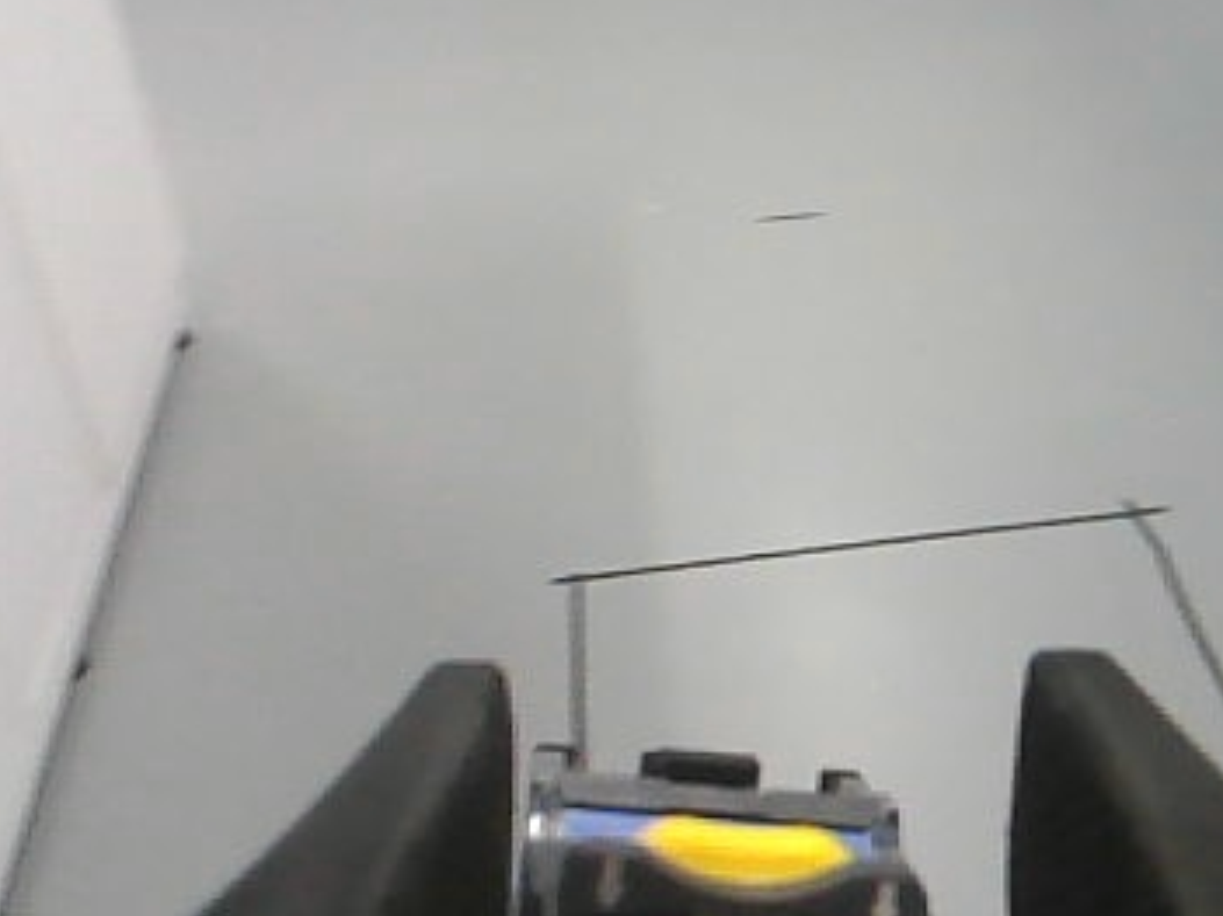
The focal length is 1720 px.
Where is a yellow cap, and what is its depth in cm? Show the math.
Position in the image: (750, 855)
Opposite edges: (645, 845), (850, 862)
Size in pixels = √((850 - 645)² + (862 - 845)²) = 206 px
Actual size ≈ 1.6 cm
Depth = focal length × actual size / size in pixels = 1720 × 1.6 / 206 = 13.4 cm
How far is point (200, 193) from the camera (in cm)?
256.2
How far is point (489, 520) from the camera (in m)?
1.849
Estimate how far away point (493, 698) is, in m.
0.118
